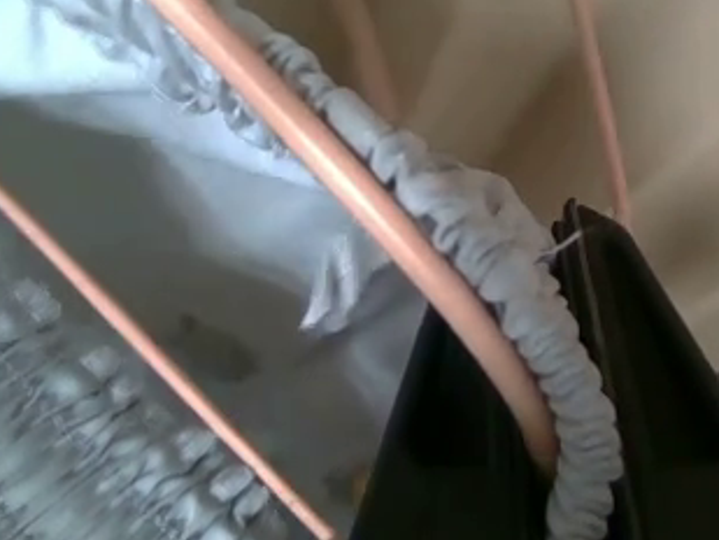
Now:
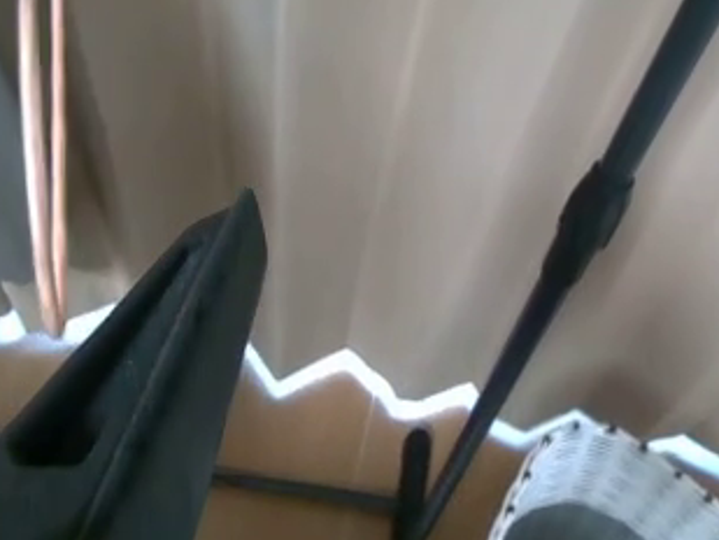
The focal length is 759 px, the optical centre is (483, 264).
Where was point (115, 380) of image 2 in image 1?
on the gripper
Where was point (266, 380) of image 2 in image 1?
hidden
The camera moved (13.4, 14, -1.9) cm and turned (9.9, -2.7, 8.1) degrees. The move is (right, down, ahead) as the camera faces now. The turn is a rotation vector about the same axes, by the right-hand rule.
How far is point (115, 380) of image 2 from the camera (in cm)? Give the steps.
Match in image 1: it moves with the camera, so can't triangulate
Depth by eye ≈ 10.1 cm
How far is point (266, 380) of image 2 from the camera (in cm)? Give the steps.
Match in image 1: hidden, so can't triangulate
Depth by eye ≈ 106.5 cm
